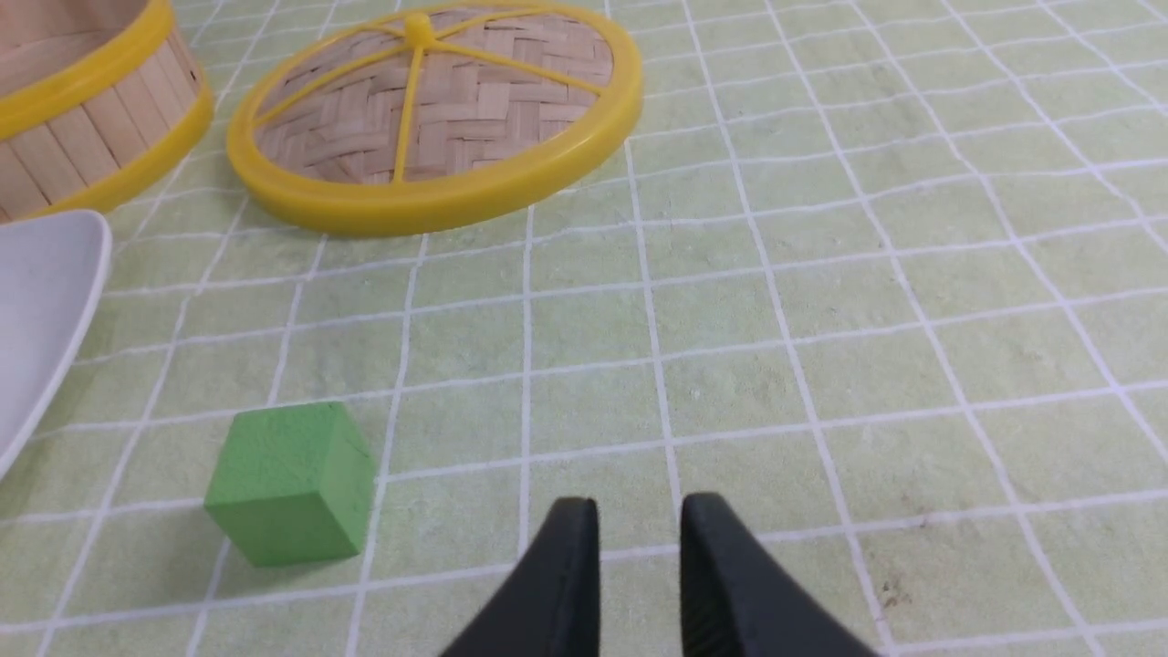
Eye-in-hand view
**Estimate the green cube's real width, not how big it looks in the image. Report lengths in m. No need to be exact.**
0.05m

